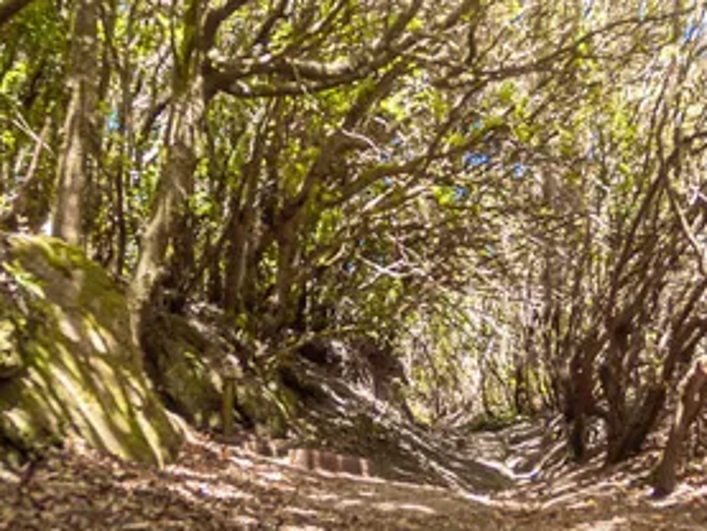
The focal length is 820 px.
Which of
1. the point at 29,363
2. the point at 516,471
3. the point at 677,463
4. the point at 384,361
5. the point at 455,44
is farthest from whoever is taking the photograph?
the point at 384,361

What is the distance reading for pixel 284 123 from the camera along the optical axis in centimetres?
1262

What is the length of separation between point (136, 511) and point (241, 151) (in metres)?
8.74

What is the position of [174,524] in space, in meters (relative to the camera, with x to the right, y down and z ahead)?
(-1.27, 1.83, 6.20)

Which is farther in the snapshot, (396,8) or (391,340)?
(391,340)

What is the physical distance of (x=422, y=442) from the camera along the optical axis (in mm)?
18620

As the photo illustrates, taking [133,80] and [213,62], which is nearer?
[213,62]

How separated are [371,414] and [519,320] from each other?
17.1ft

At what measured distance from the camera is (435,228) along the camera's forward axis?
14112mm

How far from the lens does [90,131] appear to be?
31.0 feet

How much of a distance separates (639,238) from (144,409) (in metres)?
7.19

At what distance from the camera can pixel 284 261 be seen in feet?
42.7

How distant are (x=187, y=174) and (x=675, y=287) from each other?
879 centimetres

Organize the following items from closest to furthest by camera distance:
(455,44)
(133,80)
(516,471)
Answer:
(455,44), (133,80), (516,471)

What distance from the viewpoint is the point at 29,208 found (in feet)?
46.2

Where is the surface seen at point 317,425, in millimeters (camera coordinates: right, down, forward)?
(-614, 2814, 15207)

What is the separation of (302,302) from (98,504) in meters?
10.3

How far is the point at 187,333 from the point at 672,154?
719 cm

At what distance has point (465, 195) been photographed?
44.0 feet

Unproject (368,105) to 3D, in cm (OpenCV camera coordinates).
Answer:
(22, -216, 1078)

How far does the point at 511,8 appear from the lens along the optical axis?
11.3 m

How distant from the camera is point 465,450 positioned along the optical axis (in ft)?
73.9

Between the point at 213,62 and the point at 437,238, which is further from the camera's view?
the point at 437,238
